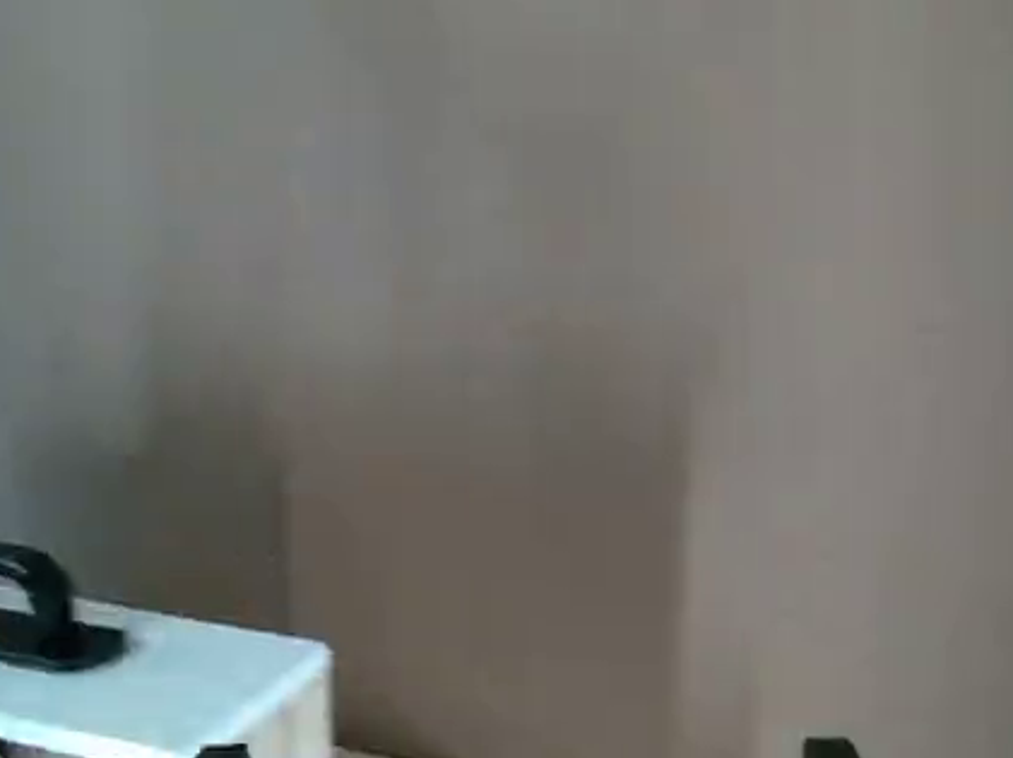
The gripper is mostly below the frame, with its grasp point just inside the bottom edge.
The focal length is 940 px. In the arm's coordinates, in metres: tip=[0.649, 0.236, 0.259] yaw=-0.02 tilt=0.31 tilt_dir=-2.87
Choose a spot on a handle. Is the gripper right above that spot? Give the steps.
Handle: pixel (46, 638)
Where the gripper would land: (746, 431)
Gap right in the image ≈ -0.220 m
Gap up in the image ≈ -0.053 m
Image right, in the arm's axes = (cos(yaw), sin(yaw)) = (cos(-0.02), sin(-0.02)) = (1.000, -0.020)
Image up, in the arm's axes = (-sin(yaw), cos(yaw)) = (0.020, 1.000)
Move = gap right × image right + gap up × image up = -0.220 × (1.000, -0.020) + (-0.053) × (0.020, 1.000) = (-0.221, -0.049) m
Goal = tip + move = (0.649, 0.236) + (-0.221, -0.049) = (0.428, 0.187) m
Distance to move = √((-0.221)² + (-0.049)²) = 0.226 m
Lined up (within 0.02 m)? 0.226 ≥ 0.02, so no
